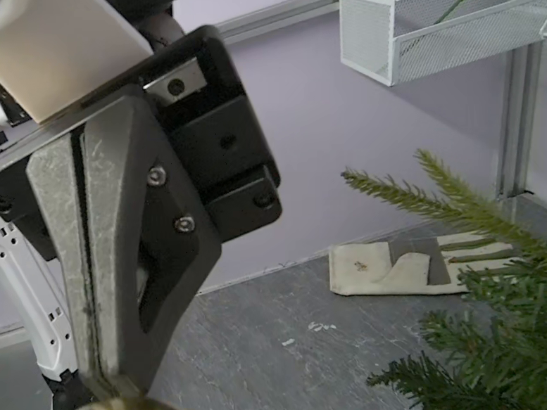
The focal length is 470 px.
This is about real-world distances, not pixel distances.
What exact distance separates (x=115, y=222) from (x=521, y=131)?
0.94 meters

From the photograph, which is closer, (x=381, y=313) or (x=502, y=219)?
(x=502, y=219)

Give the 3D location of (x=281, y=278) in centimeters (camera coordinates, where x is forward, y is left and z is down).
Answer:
(84.0, -0.5, 11.7)

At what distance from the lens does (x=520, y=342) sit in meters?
0.28

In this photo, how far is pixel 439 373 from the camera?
325mm

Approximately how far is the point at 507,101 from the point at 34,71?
92.0cm

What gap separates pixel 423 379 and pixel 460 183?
0.392 feet

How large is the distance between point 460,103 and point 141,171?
86.1cm

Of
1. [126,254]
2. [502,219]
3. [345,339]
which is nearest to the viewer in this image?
[126,254]

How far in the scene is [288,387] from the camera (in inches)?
25.28

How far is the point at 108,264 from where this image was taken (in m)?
0.11

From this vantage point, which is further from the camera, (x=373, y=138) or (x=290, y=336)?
(x=373, y=138)

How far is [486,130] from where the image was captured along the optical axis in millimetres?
950

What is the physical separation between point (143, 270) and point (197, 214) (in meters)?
0.02

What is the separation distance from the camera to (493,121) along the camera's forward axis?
0.95 metres

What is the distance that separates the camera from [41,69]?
13.7 centimetres

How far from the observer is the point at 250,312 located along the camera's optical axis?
2.537 ft

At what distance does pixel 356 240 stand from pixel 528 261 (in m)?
0.64

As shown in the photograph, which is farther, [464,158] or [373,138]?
[464,158]

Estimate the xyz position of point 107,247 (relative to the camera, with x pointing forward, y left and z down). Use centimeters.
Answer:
(11.3, 4.2, 1.0)

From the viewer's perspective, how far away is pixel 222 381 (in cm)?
65.8

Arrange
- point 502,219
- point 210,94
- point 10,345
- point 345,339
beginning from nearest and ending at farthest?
point 210,94 < point 502,219 < point 345,339 < point 10,345

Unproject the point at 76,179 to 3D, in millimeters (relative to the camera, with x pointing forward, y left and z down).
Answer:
(122, 54, -7)
